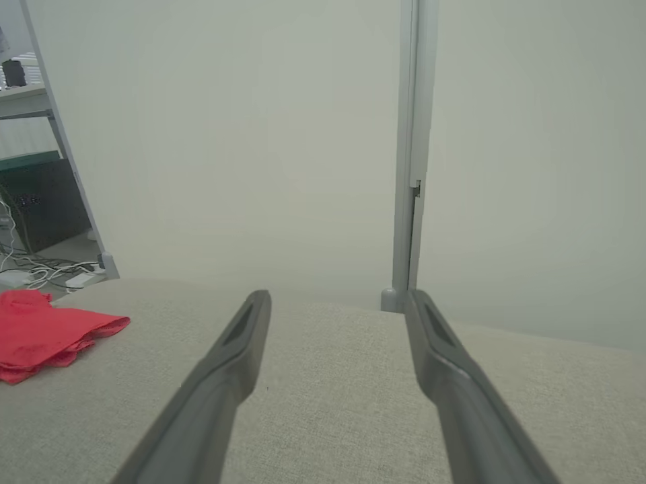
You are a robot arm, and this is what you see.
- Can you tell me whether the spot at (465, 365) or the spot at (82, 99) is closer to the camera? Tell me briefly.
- The nearer one is the spot at (465, 365).
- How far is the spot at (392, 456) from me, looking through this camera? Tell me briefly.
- Around 25.1 cm.
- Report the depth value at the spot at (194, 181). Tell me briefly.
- 89.7 cm from the camera.
